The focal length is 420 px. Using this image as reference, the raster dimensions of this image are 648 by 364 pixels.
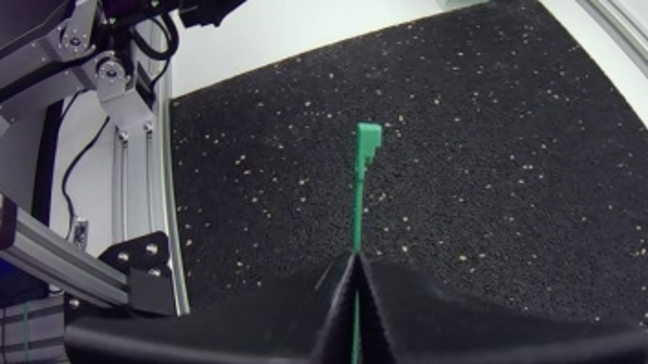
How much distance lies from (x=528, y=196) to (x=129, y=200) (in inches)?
18.29

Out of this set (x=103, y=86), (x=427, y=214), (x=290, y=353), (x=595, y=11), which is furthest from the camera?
(x=595, y=11)

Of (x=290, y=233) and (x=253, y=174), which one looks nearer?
(x=290, y=233)

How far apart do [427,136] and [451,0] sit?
0.853ft

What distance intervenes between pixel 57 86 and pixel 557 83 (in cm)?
62.7

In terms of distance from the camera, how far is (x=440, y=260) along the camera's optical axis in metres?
0.40

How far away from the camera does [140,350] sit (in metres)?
0.04

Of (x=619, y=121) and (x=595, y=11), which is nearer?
(x=619, y=121)

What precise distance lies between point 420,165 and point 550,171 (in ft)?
0.49

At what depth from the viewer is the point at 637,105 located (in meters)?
0.45

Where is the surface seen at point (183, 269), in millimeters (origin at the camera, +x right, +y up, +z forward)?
(-157, -99, 442)

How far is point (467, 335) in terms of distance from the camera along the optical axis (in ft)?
0.16

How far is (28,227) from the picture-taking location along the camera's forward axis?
0.805 feet

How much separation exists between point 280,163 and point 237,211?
7.6 centimetres

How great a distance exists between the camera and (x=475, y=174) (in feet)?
1.42

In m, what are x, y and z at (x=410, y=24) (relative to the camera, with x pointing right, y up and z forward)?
(0.124, 0.228, 0.563)

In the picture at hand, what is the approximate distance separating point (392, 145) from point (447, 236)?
0.412 ft

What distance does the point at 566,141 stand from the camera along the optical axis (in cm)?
42.9

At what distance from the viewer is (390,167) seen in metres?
0.46

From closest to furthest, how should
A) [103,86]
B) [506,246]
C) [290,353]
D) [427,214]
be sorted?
[290,353]
[506,246]
[427,214]
[103,86]

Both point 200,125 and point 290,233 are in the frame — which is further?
point 200,125

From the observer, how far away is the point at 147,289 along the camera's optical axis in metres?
0.37

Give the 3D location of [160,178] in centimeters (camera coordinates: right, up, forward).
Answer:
(-20.0, 0.2, 48.0)
